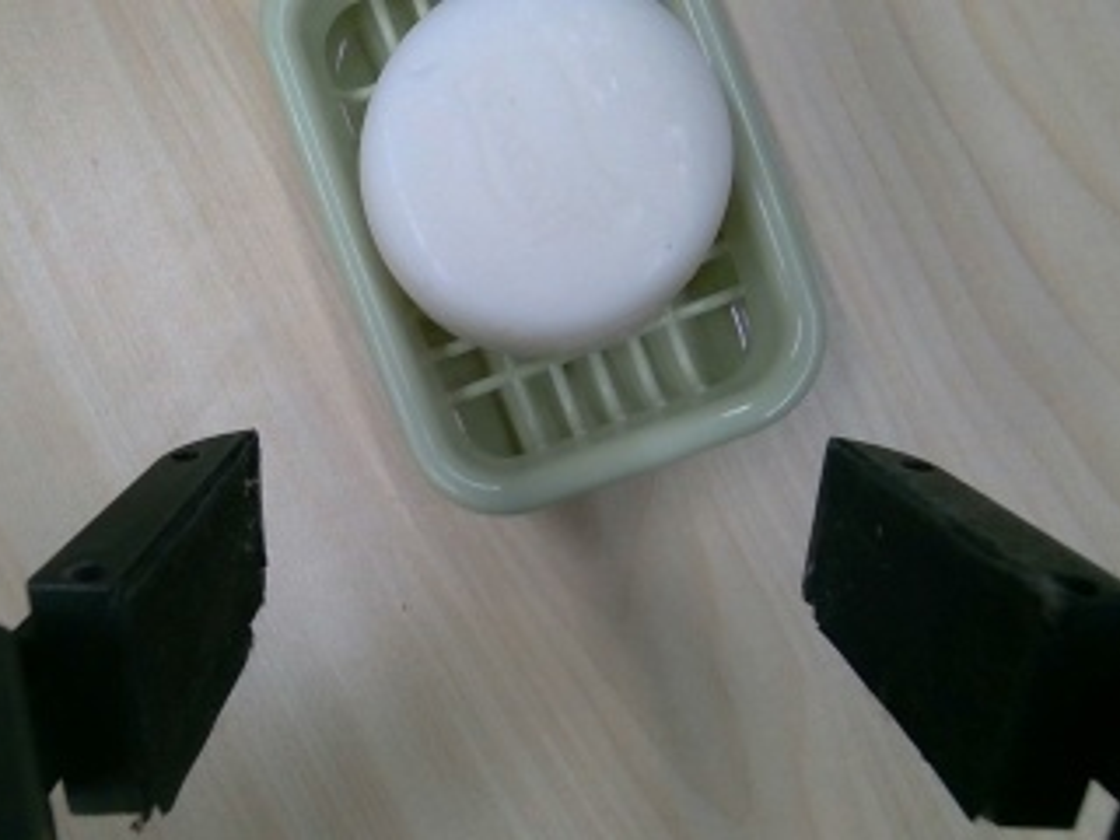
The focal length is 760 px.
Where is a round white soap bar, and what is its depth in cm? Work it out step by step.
Position in the image: (547, 145)
Edge pixels: (362, 178), (729, 178)
Size in the image = 729 − 362 = 367 px
Physical size ≈ 6.1 cm
Distance from the camera = focal length × physical size ÷ size in the image = 760 × 6.1 ÷ 367 = 12.6 cm
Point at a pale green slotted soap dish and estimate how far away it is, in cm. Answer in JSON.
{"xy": [530, 428], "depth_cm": 15.9}
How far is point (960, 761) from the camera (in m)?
0.07
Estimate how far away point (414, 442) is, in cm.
15.0
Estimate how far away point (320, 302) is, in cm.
18.3
